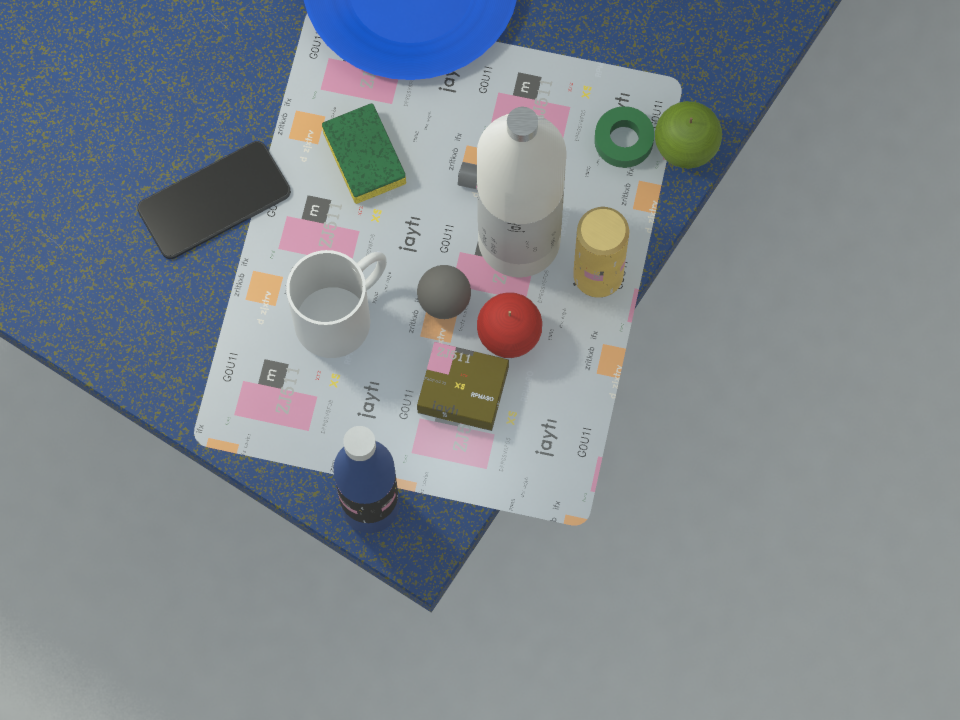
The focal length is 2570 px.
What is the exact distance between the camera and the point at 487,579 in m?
3.389

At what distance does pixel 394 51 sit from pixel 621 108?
256mm

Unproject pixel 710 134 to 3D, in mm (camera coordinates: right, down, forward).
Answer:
(243, -238, 2715)

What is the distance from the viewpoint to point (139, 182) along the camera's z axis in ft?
9.071

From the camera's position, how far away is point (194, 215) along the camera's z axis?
2.743 m

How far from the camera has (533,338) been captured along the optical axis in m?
2.659

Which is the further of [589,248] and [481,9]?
[481,9]

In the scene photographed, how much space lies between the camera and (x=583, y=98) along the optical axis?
279.3 cm

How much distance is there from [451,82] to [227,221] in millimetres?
290

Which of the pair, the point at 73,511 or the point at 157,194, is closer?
the point at 157,194

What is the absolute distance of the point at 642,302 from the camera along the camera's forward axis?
3.510 metres

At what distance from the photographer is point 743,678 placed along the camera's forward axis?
3346 millimetres

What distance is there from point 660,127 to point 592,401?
302 mm

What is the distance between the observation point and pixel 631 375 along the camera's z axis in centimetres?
347.7

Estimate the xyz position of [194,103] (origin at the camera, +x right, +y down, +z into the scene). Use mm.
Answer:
(-310, -278, 2794)

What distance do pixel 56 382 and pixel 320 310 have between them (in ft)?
2.850

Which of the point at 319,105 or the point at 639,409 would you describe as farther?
the point at 639,409
